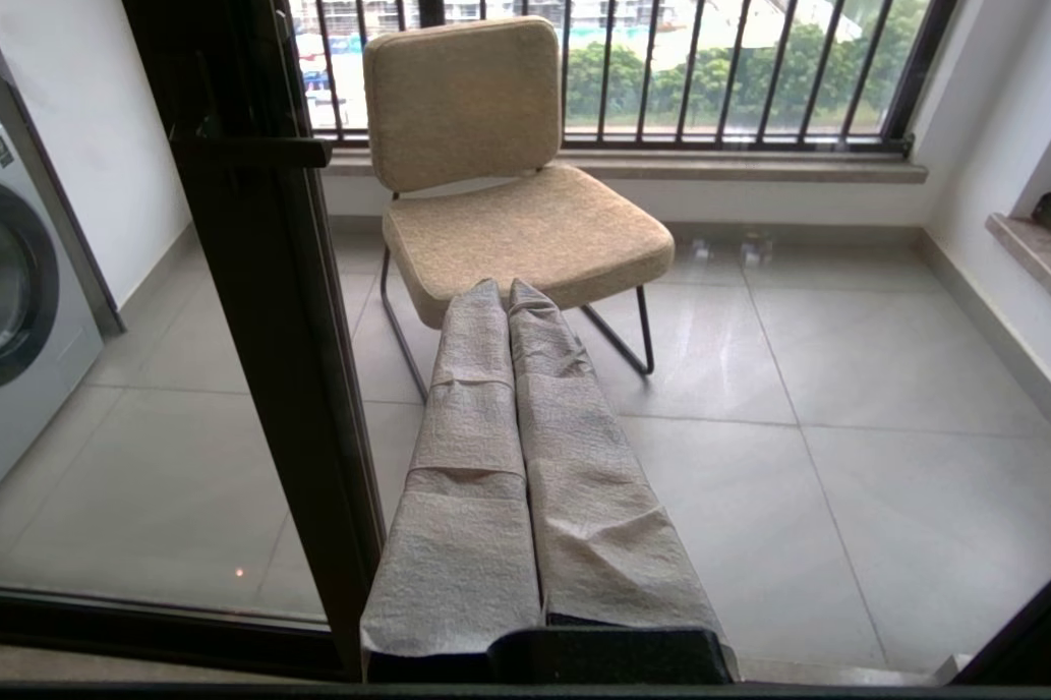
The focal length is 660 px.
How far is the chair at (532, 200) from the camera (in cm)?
166.3
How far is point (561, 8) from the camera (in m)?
1.87
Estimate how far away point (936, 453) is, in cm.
145.3
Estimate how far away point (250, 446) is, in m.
1.59
